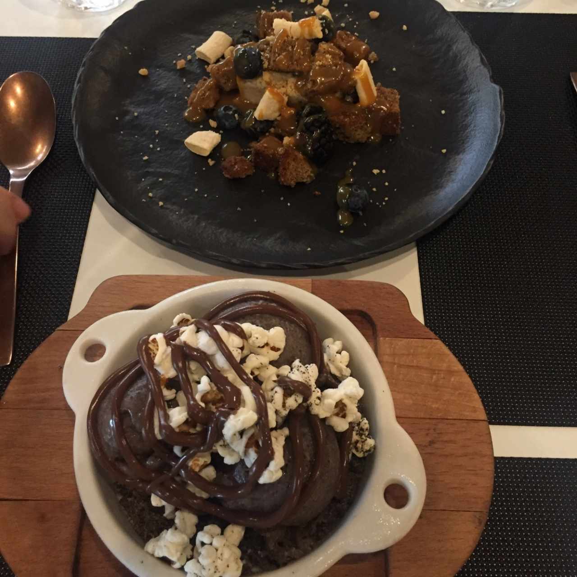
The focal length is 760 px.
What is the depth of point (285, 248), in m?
0.478
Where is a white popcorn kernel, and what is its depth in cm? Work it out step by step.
Pixel: (277, 457)
Edge pixels: (269, 482), (284, 427)
Size in the image = √((284 − 269)² + (482 − 427)²) = 57 px
Physical size ≈ 2.6 cm
Distance = focal length × physical size / size in the image = 760 × 2.6 / 57 = 34.7 cm
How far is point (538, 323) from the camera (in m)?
0.466
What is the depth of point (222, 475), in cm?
35.3
